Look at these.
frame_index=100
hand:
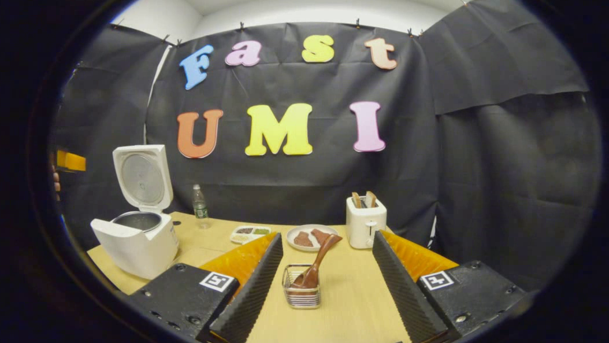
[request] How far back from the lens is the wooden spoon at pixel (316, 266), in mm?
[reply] 361 millimeters.
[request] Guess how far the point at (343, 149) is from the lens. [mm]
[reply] 922 millimeters.
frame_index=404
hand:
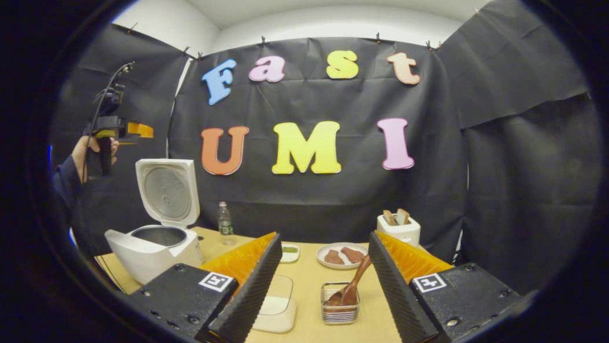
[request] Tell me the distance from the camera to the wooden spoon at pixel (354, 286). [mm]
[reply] 323 millimeters.
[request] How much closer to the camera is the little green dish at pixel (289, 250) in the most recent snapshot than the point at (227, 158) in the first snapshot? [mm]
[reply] 244 millimeters.
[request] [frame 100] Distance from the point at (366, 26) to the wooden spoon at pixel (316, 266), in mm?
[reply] 1552 millimeters.
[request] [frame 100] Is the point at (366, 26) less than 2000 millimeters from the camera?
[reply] Yes.
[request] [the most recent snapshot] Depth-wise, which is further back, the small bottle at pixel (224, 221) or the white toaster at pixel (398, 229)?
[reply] The small bottle.
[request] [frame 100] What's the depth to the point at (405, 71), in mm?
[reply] 845 millimeters.
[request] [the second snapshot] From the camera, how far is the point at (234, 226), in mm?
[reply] 967 millimeters.
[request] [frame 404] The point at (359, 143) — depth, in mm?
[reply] 920 millimeters.
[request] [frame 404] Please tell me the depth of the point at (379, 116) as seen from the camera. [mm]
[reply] 910 millimeters.
